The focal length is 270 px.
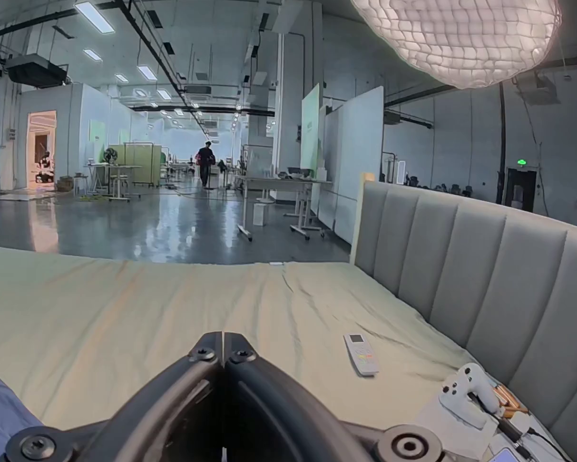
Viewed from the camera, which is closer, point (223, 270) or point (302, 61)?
point (223, 270)

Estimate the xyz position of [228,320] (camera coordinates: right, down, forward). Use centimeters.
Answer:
(-14.4, 22.5, 64.1)

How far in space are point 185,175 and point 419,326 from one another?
6600 mm

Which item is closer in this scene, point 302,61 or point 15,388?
point 15,388

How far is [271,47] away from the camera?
589.4cm

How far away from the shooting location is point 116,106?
571.4 centimetres

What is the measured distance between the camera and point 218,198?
5.671m

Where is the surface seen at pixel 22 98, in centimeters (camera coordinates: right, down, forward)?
(-687.3, -362.9, 411.0)

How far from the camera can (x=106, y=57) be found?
4993 millimetres

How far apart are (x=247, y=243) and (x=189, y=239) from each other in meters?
0.676

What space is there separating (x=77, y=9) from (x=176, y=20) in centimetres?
324.5

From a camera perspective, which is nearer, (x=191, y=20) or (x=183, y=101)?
(x=191, y=20)

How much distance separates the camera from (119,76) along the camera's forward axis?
18.403 ft

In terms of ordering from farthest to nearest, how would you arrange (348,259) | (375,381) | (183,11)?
(183,11) > (348,259) > (375,381)

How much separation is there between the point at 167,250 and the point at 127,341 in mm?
2252

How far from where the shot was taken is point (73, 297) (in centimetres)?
56.4

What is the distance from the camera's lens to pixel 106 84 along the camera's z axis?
563.8 cm

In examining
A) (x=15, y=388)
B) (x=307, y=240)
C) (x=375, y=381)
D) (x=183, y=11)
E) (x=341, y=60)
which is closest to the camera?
(x=15, y=388)

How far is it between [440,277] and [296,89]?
227.92 inches

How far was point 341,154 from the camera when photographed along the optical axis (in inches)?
138.52

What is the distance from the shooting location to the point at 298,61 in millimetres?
5346

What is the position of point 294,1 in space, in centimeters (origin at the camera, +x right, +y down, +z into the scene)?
(30.8, -343.1, 315.6)

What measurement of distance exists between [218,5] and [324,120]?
13.697 feet
